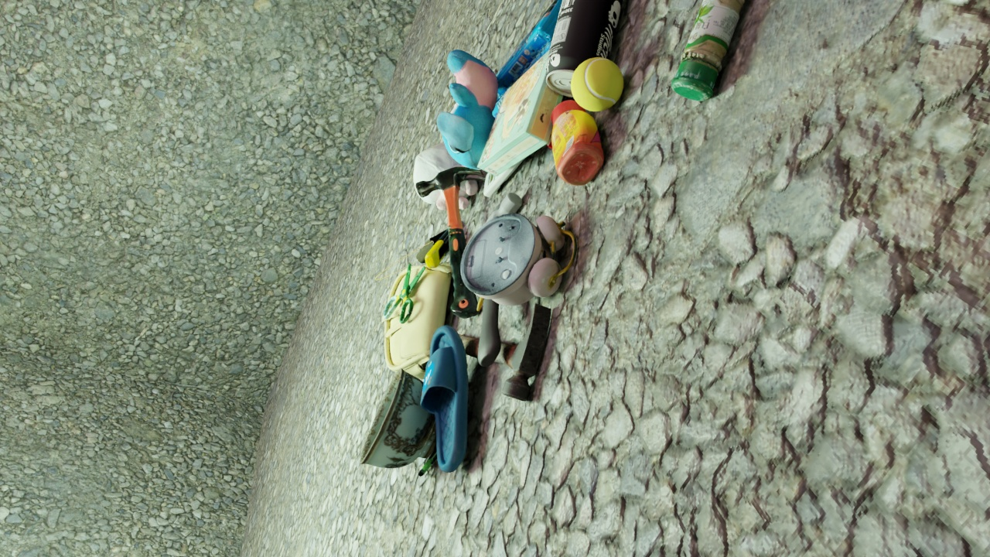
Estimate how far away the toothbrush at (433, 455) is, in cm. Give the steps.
Opposite edges: (466, 417), (419, 477)
True size across the line of sight ≈ 11.4 cm
Apparent size = √((466 − 419)² + (477 − 417)²) = 76 px
Focal length ≈ 710 px
Depth = focal length × true size / apparent size = 710 × 11.4 / 76 = 106.5 cm
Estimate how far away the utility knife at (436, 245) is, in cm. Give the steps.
Opposite edges: (442, 231), (431, 268)
True size across the line of sight ≈ 7.1 cm
Apparent size = √((442 − 431)² + (268 − 231)²) = 39 px
Depth = focal length × true size / apparent size = 710 × 7.1 / 39 = 129.3 cm
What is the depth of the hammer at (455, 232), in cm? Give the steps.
Opposite edges: (459, 166), (455, 315)
True size across the line of sight ≈ 25.8 cm
Apparent size = √((459 − 455)² + (315 − 166)²) = 149 px
Depth = focal length × true size / apparent size = 710 × 25.8 / 149 = 122.9 cm
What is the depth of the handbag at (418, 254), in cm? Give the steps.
Opposite edges: (376, 281), (448, 240)
True size across the line of sight ≈ 15.7 cm
Apparent size = √((448 − 376)² + (281 − 240)²) = 83 px
Depth = focal length × true size / apparent size = 710 × 15.7 / 83 = 134.3 cm
